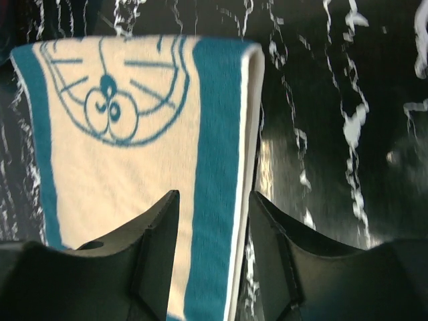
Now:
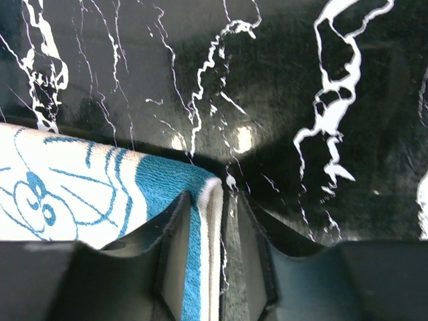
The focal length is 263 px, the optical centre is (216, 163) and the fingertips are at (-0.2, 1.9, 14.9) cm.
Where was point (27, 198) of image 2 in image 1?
[96, 103]
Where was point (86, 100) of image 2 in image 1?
[161, 7]
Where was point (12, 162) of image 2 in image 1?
[91, 70]
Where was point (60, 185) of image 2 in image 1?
[130, 80]
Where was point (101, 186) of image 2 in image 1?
[166, 70]
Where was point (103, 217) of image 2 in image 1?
[163, 101]
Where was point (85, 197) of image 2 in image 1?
[150, 86]
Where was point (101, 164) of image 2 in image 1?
[168, 49]
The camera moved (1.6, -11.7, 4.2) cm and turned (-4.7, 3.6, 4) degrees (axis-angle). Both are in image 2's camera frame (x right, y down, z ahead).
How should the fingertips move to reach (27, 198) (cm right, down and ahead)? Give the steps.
In image 1: (96, 103)
Lens distortion: small
Without the rotation = (96, 103) rotated by (4.7, -3.6, -4) degrees = (68, 87)
Parallax in y = 87 − 198 = -111 px
Pixels from centre = 87 − 163 = -76 px
Depth = (focal length × move down − pixels from centre × move ahead) ÷ parallax = (263 × (-11.7) − (-76) × 4.2) ÷ (-111) = (-3077.1 − (-319.2)) ÷ (-111) = -2757.9 ÷ (-111) = 24.8 cm
Right of the camera ≈ -18.1 cm
Down from the camera ≈ 3.4 cm
From the fingertips = (right, down, depth) − fingertips = (-18.1, 3.4, 24.8) − (-0.2, 1.9, 14.9) = (-17.9, 1.5, 9.9) cm
If I closed now, would that point be between the fingertips? no
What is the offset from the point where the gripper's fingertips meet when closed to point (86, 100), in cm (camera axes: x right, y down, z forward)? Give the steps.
In image 1: (161, 7)
Lens distortion: small
Without the rotation = (161, 7) rotated by (4.7, -3.6, -4) degrees = (128, -22)
Parallax in y = -22 − 100 = -122 px
Pixels from centre = -22 − 163 = -185 px
Depth = (focal length × move down − pixels from centre × move ahead) ÷ parallax = (263 × (-11.7) − (-185) × 4.2) ÷ (-122) = (-3077.1 − (-777)) ÷ (-122) = -2300.1 ÷ (-122) = 18.9 cm
Right of the camera ≈ -9.5 cm
Down from the camera ≈ -4.6 cm
From the fingertips = (right, down, depth) − fingertips = (-9.5, -4.6, 18.9) − (-0.2, 1.9, 14.9) = (-9.3, -6.5, 4.0) cm
If I closed now, would that point be between the fingertips? no
